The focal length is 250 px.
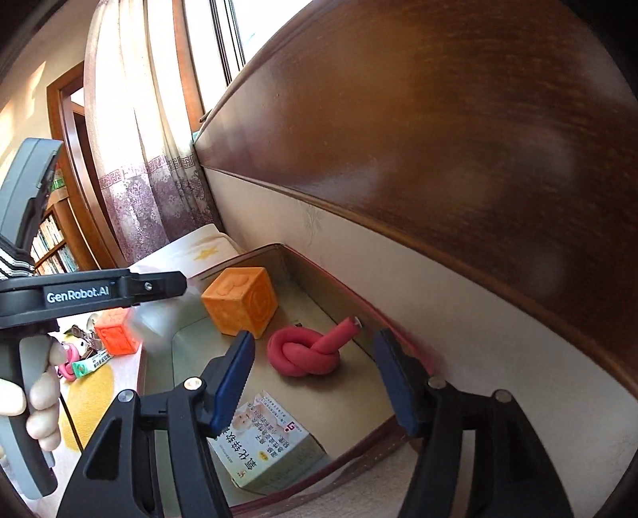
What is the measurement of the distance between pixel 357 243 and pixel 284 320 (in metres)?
0.141

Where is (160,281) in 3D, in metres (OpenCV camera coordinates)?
(-0.102, 0.006, 0.141)

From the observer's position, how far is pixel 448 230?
6.4cm

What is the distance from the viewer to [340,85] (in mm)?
71

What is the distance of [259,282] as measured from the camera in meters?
0.235

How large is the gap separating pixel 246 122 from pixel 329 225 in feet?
0.394

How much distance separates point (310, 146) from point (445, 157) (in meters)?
0.075

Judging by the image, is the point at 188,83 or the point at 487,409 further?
the point at 188,83

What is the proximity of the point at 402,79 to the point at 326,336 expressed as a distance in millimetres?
162

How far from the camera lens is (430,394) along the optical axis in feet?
0.219

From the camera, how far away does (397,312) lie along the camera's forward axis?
129mm

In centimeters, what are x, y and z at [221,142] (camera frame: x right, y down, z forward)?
(-13.5, -19.1, 30.7)

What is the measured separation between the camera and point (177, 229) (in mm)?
879

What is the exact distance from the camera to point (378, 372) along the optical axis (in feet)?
0.567

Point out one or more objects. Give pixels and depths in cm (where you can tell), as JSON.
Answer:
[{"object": "red knotted rope", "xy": [305, 353]}, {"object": "medicine box", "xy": [263, 434]}, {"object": "yellow-orange cube", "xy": [239, 303], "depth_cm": 20.8}]

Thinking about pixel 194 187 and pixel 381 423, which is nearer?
pixel 381 423

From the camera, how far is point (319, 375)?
0.182m

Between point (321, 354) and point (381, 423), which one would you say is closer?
point (381, 423)
